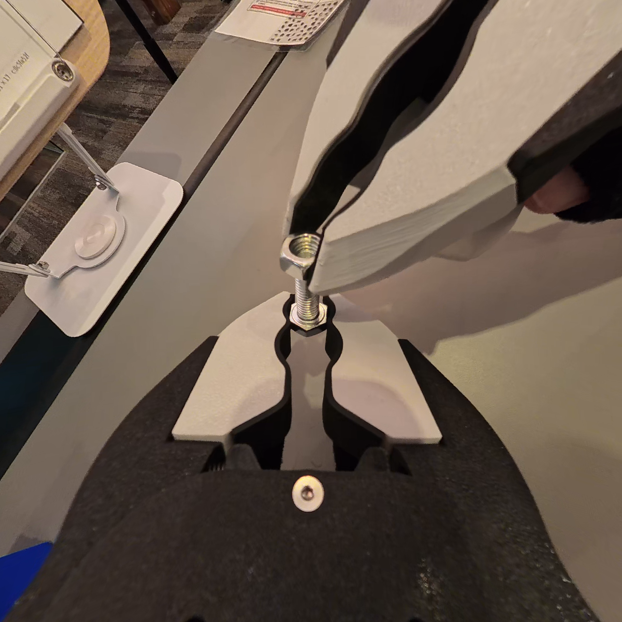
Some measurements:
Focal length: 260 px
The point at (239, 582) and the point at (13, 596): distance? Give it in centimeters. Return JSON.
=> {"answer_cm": 30.2}
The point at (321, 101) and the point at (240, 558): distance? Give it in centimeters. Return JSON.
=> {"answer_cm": 11.1}
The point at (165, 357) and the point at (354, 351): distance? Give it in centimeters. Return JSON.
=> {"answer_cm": 23.9}
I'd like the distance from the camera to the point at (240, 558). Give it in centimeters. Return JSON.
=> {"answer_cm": 4.1}
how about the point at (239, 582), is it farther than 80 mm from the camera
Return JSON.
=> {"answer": false}
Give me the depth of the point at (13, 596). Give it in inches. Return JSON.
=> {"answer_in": 7.4}
